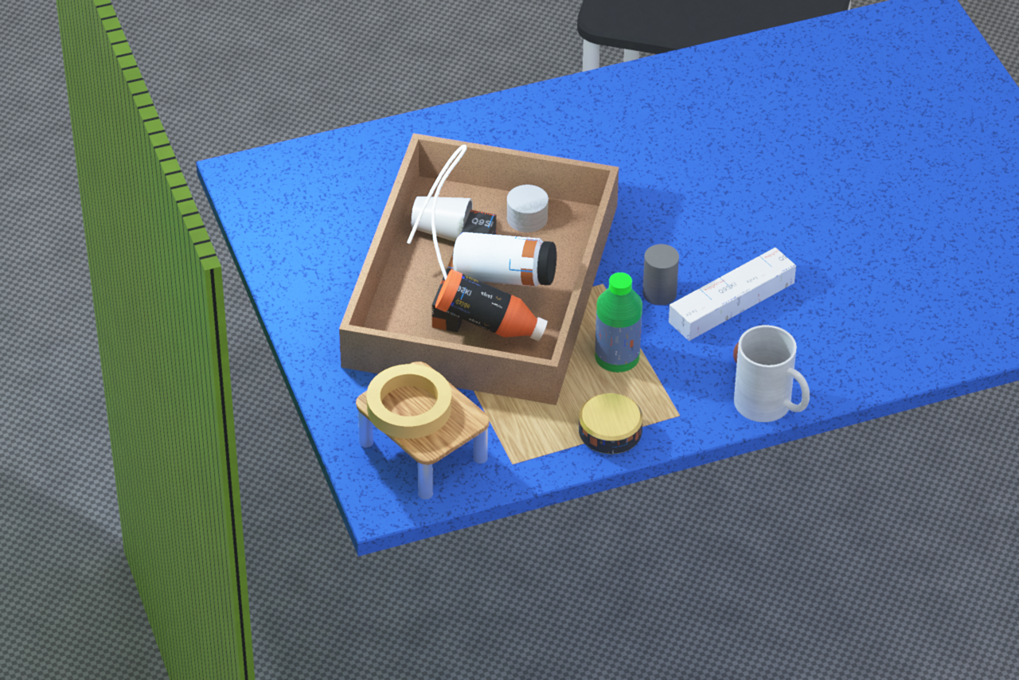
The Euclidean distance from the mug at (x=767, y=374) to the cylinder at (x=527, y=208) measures 0.49 m.
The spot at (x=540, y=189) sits 4.54 m from the camera.
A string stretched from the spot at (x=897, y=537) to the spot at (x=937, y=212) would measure 0.83 m.
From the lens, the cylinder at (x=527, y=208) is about 4.51 m away.
